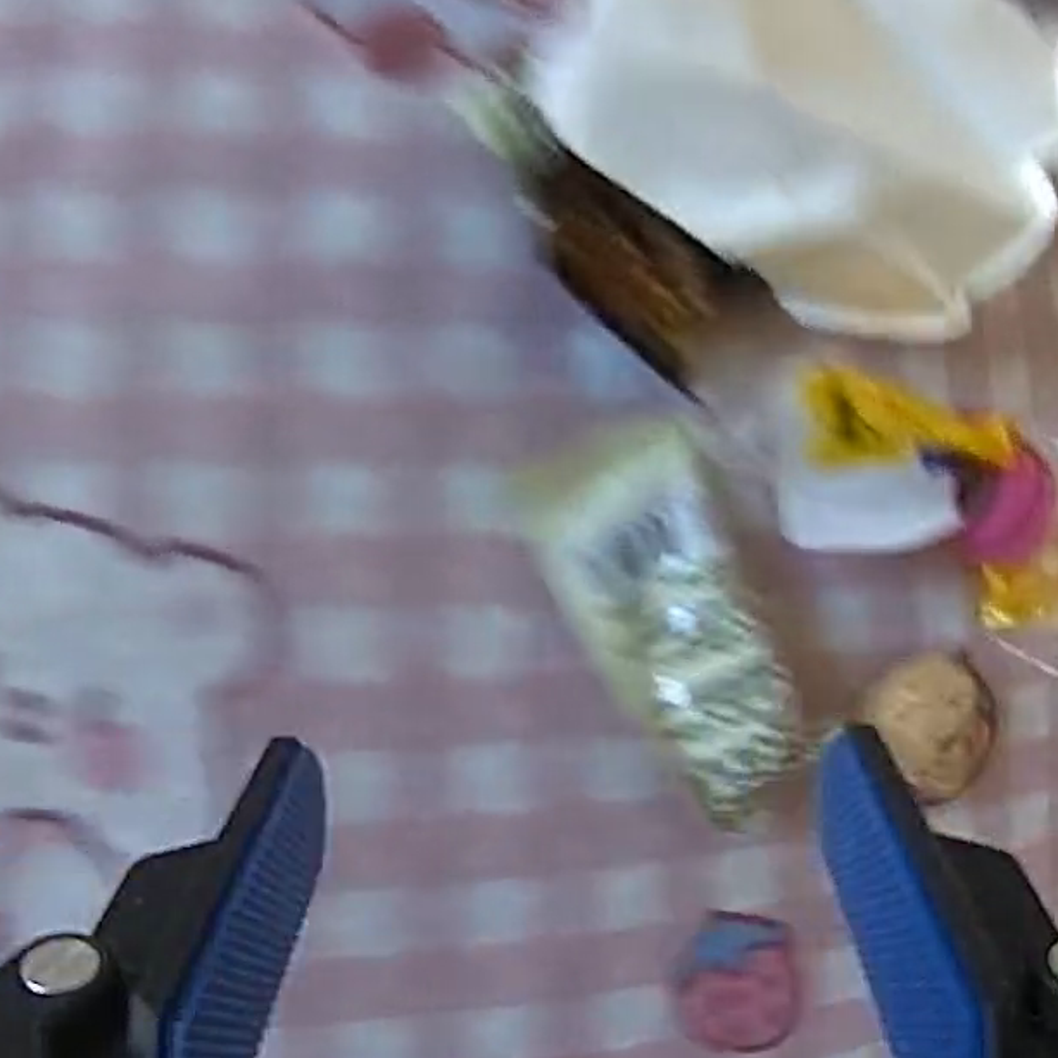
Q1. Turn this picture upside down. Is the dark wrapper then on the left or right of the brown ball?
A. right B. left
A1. A.

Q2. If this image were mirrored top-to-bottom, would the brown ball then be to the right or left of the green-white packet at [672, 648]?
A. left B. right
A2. B.

